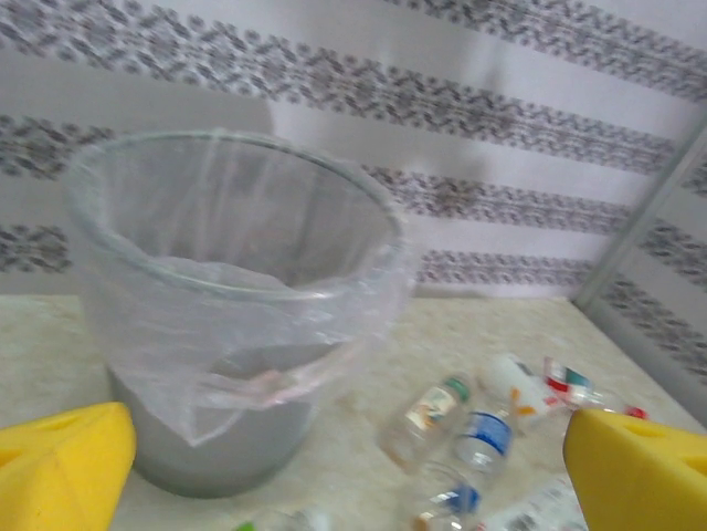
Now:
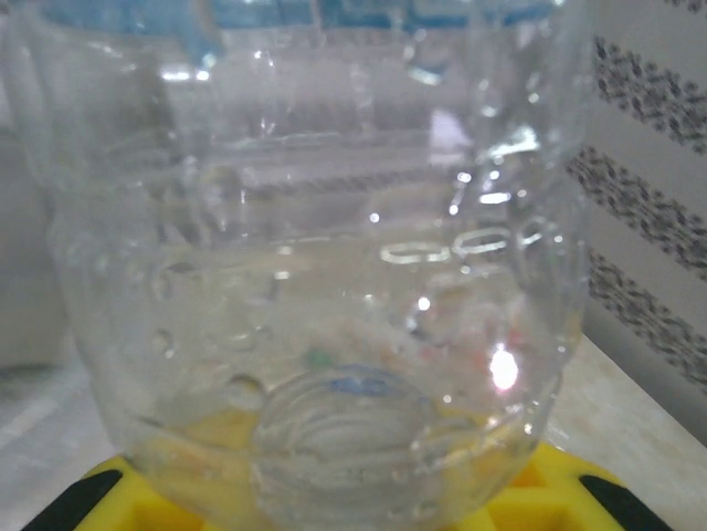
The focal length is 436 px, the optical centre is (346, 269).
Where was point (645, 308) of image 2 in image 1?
out of view
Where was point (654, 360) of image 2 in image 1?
out of view
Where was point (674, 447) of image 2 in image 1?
out of view
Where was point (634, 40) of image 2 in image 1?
out of view
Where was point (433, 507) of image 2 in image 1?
on the gripper
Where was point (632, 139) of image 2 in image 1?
out of view
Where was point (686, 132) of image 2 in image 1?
out of view
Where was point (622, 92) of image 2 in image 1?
out of view
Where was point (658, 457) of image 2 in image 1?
out of view
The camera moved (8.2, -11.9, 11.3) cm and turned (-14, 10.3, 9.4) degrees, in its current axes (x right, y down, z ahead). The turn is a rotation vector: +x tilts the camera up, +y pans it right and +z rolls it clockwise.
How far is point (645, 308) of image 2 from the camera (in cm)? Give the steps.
Match in image 1: out of view, so can't triangulate
Estimated depth ~ 68.5 cm
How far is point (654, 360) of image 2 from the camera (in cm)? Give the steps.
Match in image 1: out of view, so can't triangulate
Estimated depth ~ 69.0 cm
